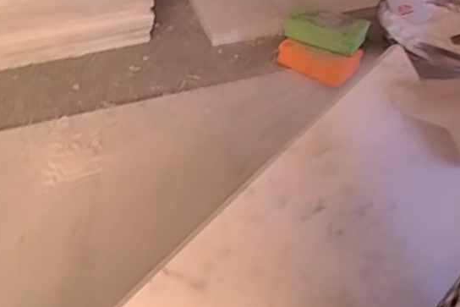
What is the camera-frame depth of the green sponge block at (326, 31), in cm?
69.4
